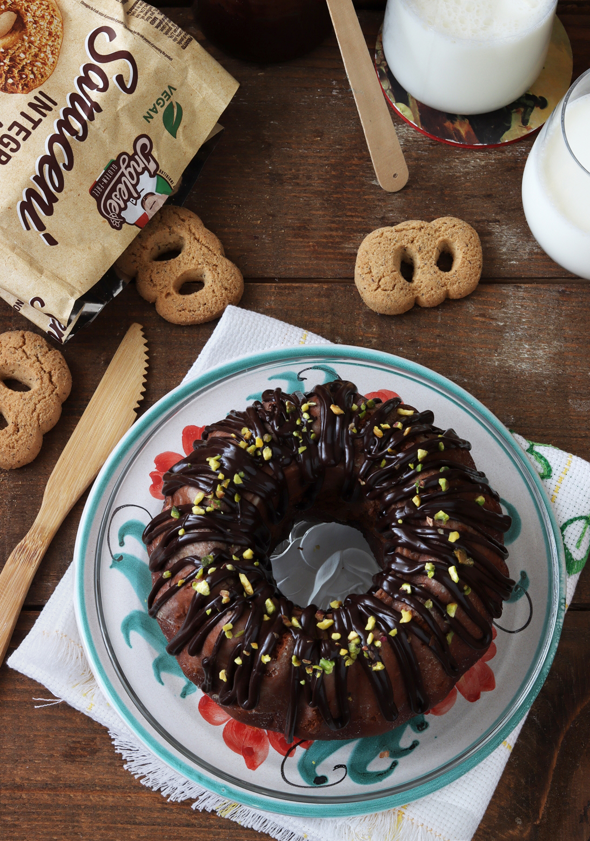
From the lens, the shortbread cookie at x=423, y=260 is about 684 mm away.
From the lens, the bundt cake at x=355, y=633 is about 540 mm away.
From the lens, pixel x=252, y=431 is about 570 mm away.
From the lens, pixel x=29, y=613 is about 657 mm away.
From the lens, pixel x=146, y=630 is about 611 mm away.
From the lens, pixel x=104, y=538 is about 617 mm away.
